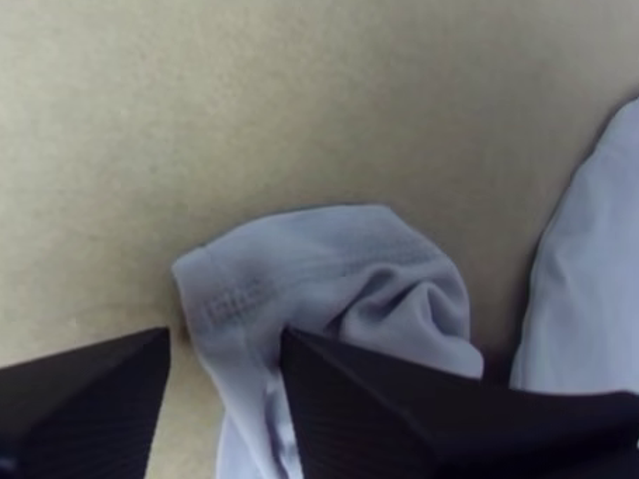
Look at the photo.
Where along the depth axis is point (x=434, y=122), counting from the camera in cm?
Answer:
15.3 cm
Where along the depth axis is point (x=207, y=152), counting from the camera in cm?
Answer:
12.1 cm
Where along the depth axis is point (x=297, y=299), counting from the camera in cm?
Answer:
12.1 cm
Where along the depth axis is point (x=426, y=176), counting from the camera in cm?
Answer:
15.2 cm
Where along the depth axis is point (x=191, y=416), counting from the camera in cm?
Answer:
12.3 cm
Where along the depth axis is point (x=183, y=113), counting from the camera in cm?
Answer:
11.7 cm
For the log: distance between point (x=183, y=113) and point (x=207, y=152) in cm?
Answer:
1.2 cm
